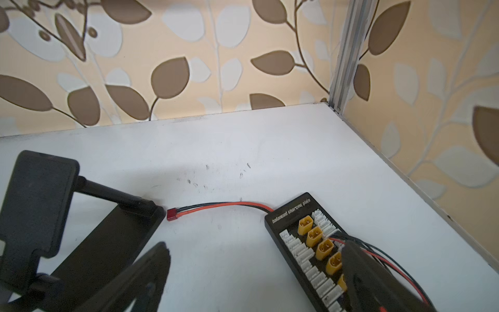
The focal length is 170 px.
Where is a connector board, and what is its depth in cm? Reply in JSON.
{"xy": [312, 256], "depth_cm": 17.2}
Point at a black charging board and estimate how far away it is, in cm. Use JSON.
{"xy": [281, 220], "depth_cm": 20.2}
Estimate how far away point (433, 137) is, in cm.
24.8
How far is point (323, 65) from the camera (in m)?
0.449
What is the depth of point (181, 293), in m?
0.170
